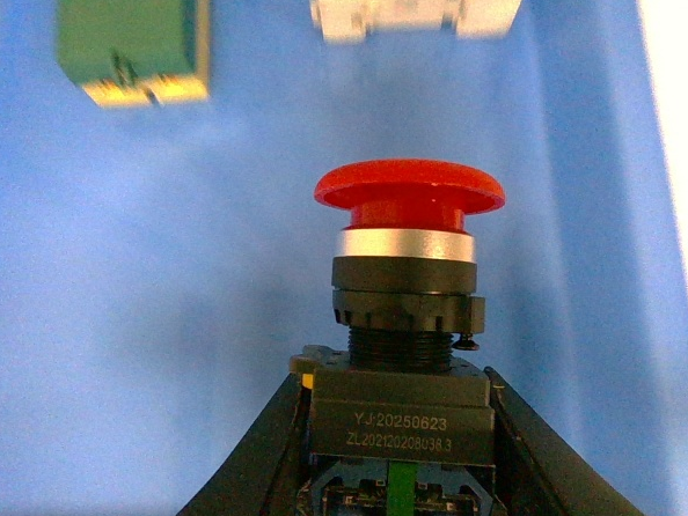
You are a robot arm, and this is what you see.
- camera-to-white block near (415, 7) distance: 177 mm
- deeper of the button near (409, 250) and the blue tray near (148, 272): the blue tray
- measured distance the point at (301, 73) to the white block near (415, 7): 50 mm
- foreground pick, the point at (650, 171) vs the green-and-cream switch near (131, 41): the point at (650, 171)
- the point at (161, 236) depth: 172 mm
